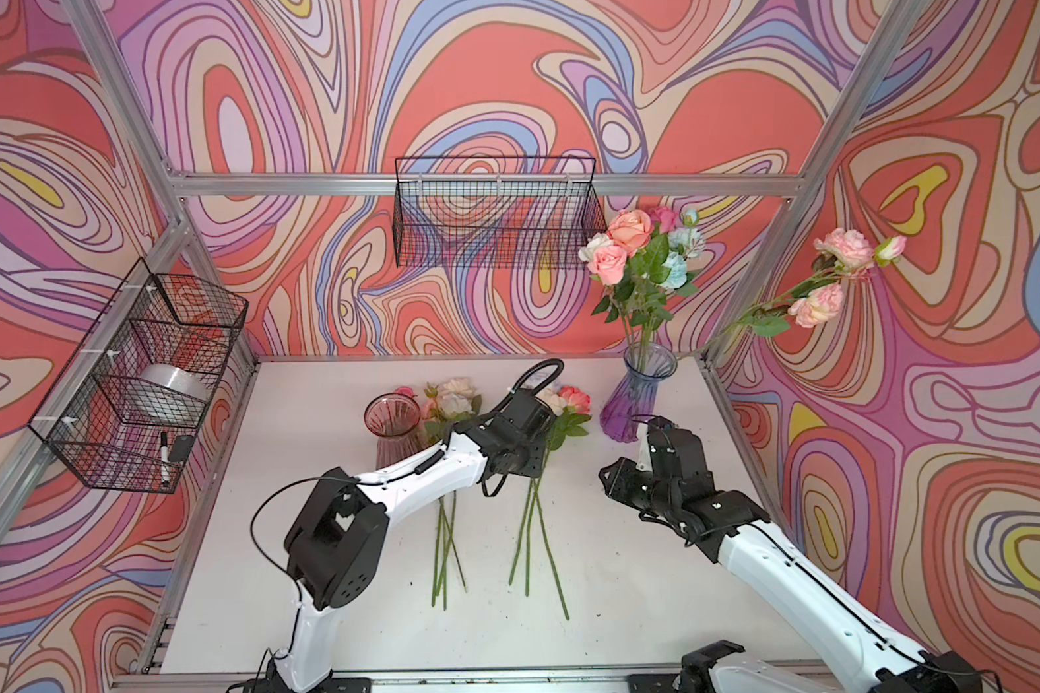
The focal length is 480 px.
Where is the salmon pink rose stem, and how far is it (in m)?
(630, 230), 0.779 m
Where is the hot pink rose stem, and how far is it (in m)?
(666, 219), 0.885 m
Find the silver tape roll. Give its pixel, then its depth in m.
(163, 381), 0.747 m
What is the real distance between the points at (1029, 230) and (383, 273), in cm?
100.5
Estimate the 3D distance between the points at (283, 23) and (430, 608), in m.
0.981
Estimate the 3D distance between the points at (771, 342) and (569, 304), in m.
0.443
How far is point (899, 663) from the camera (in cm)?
41.7
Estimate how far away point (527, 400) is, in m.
0.702
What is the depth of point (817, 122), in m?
0.857
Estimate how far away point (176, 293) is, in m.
0.960
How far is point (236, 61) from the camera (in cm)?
78.4
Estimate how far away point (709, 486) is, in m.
0.630
